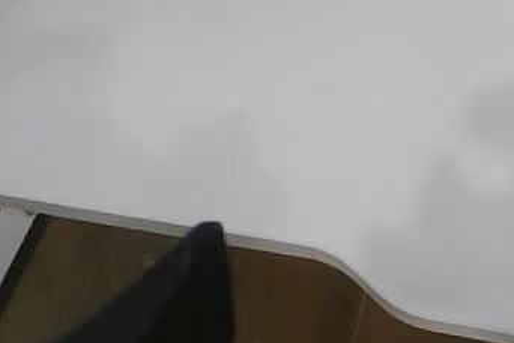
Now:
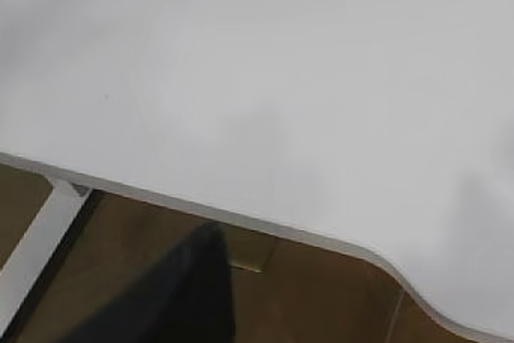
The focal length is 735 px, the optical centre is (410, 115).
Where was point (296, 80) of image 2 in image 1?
[235, 85]
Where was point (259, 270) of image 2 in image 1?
hidden
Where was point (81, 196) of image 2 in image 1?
[29, 217]
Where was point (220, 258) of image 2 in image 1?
on the gripper
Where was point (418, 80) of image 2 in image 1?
[360, 75]
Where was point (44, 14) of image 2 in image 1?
out of view
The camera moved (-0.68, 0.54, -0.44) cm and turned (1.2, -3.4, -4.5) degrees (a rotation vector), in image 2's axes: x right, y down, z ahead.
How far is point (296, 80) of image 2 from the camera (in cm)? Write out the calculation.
In image 1: (235, 85)
Lens distortion: small
Corrected for the turn = (235, 85) rotated by (-1.2, 3.4, 4.5) degrees = (283, 89)
Shift in x = 283 - 296 = -13 px
Pixels from centre = 283 - 410 = -127 px
Depth = (focal length * move right - pixels from centre * move ahead) / shift = (735 * (-0.68) - (-127) * (-0.44)) / (-13) = (-499.8 - 55.88) / (-13) = -555.68 / (-13) = 42.7 cm
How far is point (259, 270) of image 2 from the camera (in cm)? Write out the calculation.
In image 1: hidden, so can't triangulate
Estimated depth ~ 113.8 cm
